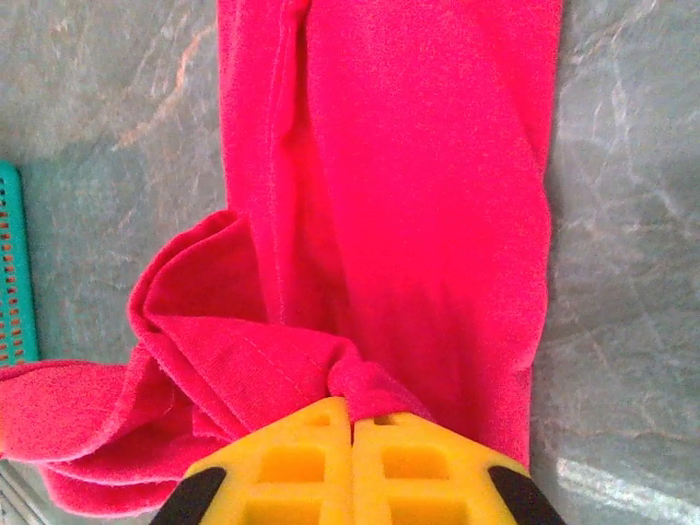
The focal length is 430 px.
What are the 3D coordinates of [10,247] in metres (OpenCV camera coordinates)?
(-0.333, -0.011, 0.410)

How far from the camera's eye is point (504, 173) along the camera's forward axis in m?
0.134

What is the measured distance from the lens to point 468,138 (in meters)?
0.139

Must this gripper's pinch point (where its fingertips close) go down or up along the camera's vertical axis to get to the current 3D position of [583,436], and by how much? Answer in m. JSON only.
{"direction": "down", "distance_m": 0.023}

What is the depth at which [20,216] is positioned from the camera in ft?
1.368

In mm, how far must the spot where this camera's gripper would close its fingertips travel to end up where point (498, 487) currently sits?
40

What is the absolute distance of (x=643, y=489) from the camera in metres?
0.131

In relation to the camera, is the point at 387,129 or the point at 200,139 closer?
the point at 387,129

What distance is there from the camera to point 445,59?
13.9cm

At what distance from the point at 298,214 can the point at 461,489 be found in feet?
0.447

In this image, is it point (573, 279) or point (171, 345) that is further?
point (573, 279)

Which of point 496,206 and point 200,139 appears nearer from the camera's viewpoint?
point 496,206

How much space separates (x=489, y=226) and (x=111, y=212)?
28.9 cm

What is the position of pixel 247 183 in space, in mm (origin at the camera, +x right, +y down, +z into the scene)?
(-50, -36, 201)

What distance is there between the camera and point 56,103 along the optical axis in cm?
35.3

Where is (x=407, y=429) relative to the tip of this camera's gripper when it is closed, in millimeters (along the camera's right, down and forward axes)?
(9, -5, -18)

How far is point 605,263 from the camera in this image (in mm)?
131

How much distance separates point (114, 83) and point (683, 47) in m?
0.318

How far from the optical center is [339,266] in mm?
174

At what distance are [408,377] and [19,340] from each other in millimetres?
443

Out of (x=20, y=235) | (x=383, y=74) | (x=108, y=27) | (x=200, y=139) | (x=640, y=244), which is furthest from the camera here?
(x=20, y=235)

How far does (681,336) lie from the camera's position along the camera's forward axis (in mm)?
121

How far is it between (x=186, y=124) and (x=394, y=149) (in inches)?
6.01

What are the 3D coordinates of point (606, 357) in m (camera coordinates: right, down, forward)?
(0.079, 0.031, 0.133)

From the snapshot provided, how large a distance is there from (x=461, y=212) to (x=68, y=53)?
0.351 meters

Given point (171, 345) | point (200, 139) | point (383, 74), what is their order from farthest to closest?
point (200, 139), point (383, 74), point (171, 345)

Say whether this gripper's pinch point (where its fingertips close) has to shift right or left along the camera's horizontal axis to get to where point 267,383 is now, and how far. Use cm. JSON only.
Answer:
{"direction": "left", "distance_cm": 2.1}
